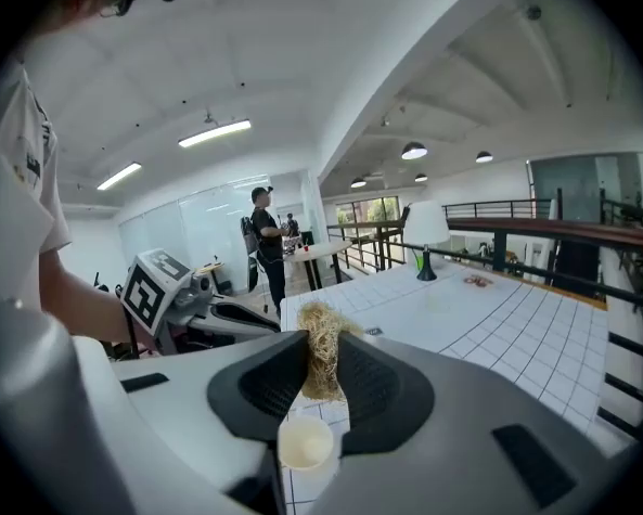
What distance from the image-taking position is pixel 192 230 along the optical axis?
319.2cm

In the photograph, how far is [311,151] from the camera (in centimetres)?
318.4

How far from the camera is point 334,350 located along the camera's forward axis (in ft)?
0.330

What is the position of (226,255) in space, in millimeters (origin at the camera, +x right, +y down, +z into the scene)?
(-2166, -42, 3433)

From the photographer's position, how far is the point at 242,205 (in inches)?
131.72

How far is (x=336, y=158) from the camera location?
2.540 m

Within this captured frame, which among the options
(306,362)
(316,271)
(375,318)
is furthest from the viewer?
(316,271)

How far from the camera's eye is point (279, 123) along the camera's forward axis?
2.849 m

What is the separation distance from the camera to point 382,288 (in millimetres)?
743

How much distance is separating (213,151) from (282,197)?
191.2 centimetres

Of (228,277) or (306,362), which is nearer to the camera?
(306,362)

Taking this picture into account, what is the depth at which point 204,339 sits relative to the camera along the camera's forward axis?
15.6 centimetres

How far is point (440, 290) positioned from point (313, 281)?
6.225ft

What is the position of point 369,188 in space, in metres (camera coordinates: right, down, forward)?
(1.661, -2.425, 5.318)

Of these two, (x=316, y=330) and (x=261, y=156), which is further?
(x=261, y=156)

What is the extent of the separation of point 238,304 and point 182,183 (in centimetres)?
437.3

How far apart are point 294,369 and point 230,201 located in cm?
397.8

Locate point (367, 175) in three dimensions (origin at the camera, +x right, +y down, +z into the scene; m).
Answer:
(1.556, -2.828, 5.134)

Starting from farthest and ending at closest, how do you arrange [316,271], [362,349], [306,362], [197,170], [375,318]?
[197,170] → [316,271] → [375,318] → [306,362] → [362,349]

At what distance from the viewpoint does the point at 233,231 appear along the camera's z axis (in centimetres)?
341.2

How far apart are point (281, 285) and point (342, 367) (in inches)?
79.11

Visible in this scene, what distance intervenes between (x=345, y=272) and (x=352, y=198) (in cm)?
346.2

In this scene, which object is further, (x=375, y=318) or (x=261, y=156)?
(x=261, y=156)
